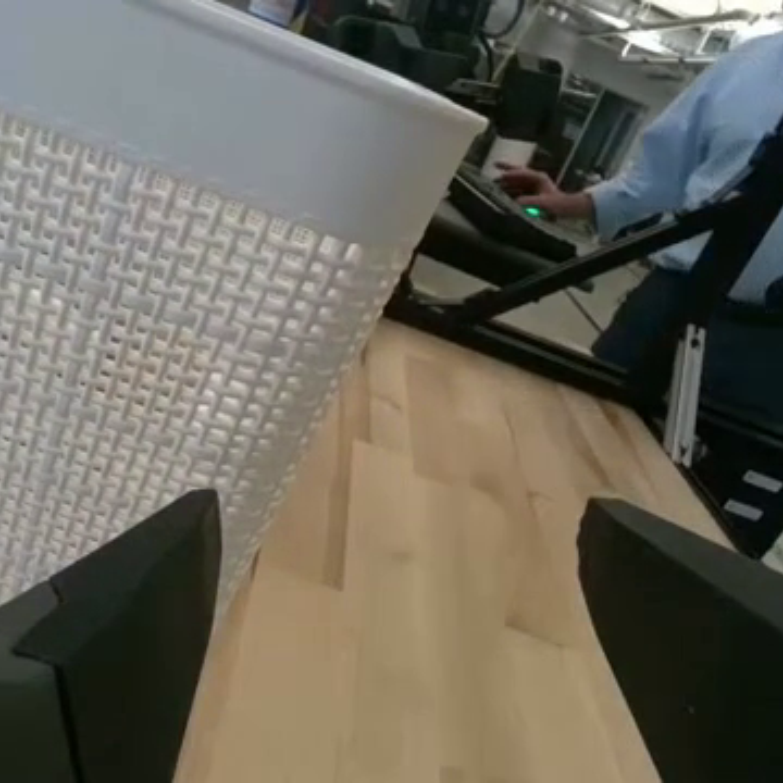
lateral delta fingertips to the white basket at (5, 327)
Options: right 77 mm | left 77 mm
left 77 mm
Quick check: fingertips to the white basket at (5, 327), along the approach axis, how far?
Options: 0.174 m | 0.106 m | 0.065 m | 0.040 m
0.040 m
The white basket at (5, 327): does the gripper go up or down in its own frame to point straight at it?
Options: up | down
up
